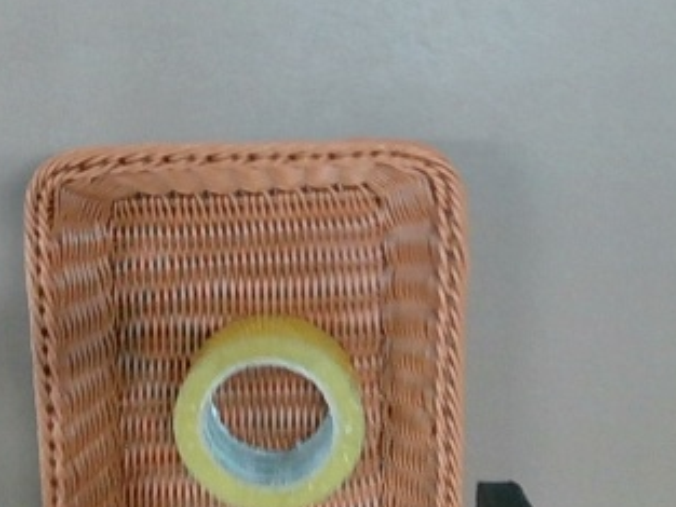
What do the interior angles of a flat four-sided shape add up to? They add up to 360 degrees.
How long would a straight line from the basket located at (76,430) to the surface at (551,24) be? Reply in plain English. Measured in 3D, the distance from the basket located at (76,430) to the surface at (551,24) is 376mm.
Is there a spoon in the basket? No, there is no spoon in the basket.
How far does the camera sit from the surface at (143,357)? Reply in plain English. The depth of the surface at (143,357) is 529mm.
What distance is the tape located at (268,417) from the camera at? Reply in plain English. The camera is separated from the tape located at (268,417) by 546mm.
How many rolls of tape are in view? Just one.
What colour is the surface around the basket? The surface around the basket is grey.
